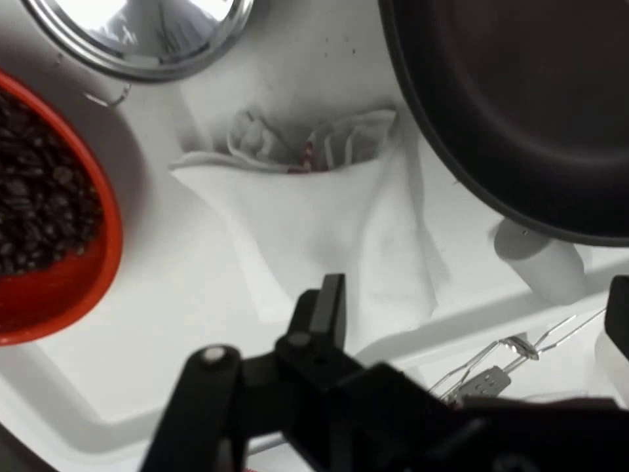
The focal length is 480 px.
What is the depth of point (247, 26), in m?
0.258
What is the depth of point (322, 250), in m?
0.327
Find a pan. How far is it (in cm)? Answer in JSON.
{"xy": [606, 109], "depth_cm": 29.5}
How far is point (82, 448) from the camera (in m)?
0.358
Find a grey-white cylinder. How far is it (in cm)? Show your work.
Location: (544, 259)
Endpoints: (495, 247), (586, 283)
Apparent size = sqrt((586 - 495)**2 + (283 - 247)**2) = 98 px
Physical size ~ 6.6 cm
Depth = focal length * physical size / apparent size = 480 * 6.6 / 98 = 32.3 cm
